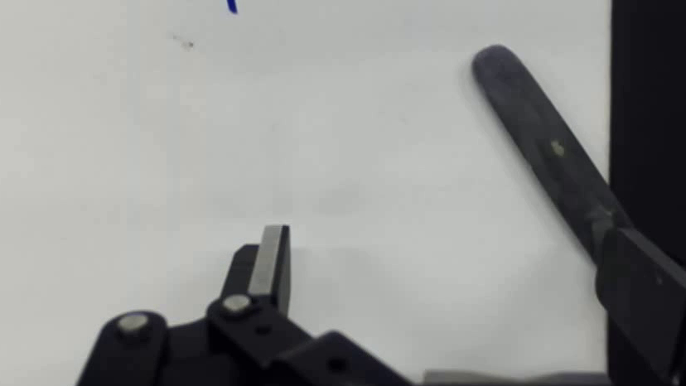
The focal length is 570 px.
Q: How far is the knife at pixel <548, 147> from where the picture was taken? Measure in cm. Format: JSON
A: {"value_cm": 15.8}
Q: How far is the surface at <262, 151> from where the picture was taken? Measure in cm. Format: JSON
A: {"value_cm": 16.6}
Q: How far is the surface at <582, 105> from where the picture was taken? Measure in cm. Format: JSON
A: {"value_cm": 15.8}
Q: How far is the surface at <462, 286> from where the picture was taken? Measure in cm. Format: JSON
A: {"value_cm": 17.2}
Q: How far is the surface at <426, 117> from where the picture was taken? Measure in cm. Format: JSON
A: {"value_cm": 16.1}
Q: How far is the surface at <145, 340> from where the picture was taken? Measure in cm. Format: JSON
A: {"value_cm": 10.4}
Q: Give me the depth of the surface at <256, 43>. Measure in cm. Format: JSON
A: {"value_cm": 16.0}
